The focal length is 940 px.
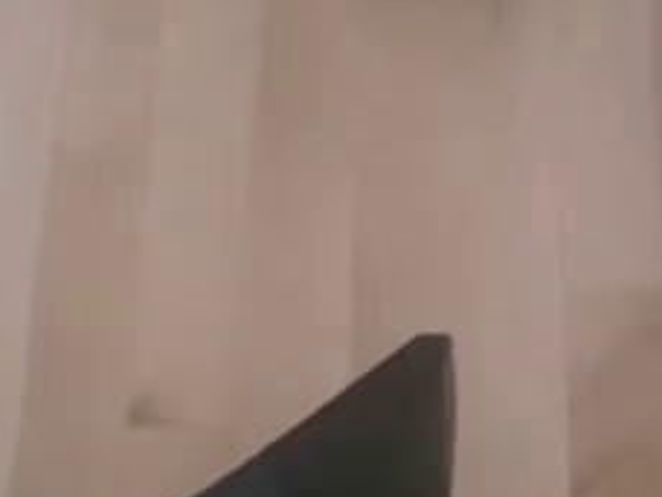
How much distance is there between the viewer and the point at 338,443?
0.077 metres

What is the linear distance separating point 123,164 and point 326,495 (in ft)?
1.353

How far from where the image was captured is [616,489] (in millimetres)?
386

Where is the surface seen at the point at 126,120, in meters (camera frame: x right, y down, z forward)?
(-0.092, -0.060, 0.473)

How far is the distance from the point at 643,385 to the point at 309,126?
195 mm

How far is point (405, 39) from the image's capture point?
46.0cm

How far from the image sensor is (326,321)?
1.407 ft

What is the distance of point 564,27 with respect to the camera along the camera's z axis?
0.448m

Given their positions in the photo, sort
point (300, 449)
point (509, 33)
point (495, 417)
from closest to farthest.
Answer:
point (300, 449) → point (495, 417) → point (509, 33)

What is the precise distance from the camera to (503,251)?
0.423m

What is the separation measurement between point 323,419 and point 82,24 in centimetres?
44.4

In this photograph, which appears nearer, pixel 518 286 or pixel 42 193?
pixel 518 286

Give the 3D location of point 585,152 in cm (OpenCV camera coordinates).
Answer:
(11.8, -4.5, 42.8)

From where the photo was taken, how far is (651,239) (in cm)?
41.2

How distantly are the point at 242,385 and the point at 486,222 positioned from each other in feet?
0.423

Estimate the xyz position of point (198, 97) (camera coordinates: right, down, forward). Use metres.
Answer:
(-0.059, -0.071, 0.470)

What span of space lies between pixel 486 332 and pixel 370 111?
11.9 centimetres

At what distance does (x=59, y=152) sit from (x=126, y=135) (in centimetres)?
3.1

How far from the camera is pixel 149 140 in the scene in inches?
18.41

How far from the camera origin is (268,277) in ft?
1.440

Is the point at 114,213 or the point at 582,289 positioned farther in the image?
the point at 114,213

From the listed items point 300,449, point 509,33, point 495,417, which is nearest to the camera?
point 300,449
